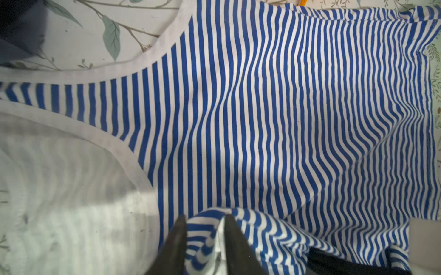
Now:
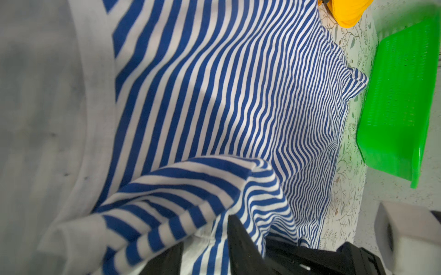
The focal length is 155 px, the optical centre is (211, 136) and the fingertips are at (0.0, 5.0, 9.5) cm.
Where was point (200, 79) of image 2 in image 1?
[200, 143]
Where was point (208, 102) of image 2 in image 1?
[210, 156]
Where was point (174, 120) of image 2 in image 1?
[190, 181]
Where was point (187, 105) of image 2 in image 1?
[195, 166]
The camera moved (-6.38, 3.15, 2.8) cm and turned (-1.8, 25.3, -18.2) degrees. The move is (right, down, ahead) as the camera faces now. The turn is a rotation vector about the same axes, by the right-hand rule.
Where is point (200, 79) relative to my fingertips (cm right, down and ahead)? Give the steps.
Same point in image 1: (200, 143)
Lens distortion: small
With the camera's turn undone = (200, 143) rotated by (1.8, -25.3, 18.2) degrees = (124, 122)
Shift in x = 124 − 200 = -76 px
Pixels from centre = 124 − 211 = -87 px
Depth = (focal length × move right − pixels from centre × move ahead) / shift = (155 × (-6.38) − (-87) × 2.8) / (-76) = (-988.9 − (-243.6)) / (-76) = -745.3 / (-76) = 9.8 cm
Right of the camera ≈ -0.7 cm
Down from the camera ≈ -3.4 cm
From the fingertips = (right, down, depth) − fingertips = (-0.7, -3.4, 9.8) − (0.0, 5.0, 9.5) = (-0.7, -8.4, 0.3) cm
If I closed now, would that point be between the fingertips? no
